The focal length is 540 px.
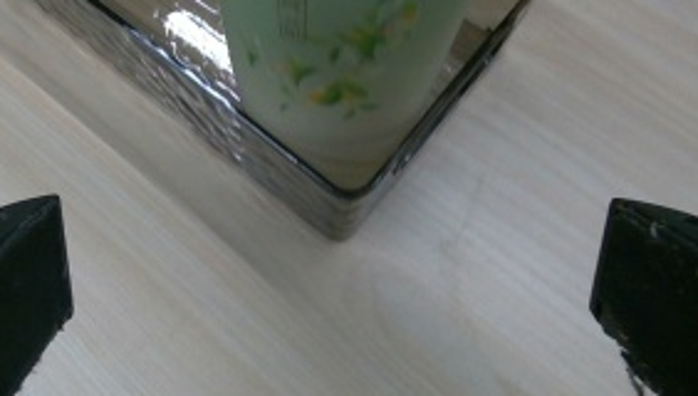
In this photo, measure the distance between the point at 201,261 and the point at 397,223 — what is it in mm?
97

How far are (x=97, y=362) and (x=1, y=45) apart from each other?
19.1 cm

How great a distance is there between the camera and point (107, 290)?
248 mm

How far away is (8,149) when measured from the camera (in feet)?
0.87

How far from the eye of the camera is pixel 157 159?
27.1 centimetres

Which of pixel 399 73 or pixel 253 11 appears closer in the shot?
pixel 253 11

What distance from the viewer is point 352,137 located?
185 millimetres

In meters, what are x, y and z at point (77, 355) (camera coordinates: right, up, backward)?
(-0.126, -0.073, -0.238)

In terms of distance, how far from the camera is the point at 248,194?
268 millimetres

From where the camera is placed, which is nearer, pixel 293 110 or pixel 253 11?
pixel 253 11

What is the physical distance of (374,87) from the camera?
0.16 metres

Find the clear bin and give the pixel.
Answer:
(167, 33)

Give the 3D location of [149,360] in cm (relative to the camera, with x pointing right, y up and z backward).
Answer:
(-9.2, -7.5, -24.0)

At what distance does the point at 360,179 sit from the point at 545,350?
120mm

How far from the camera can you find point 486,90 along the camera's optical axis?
0.30 meters

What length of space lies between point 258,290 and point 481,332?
10.4cm

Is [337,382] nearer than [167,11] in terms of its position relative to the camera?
Yes

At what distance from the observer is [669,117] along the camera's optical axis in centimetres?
30.0
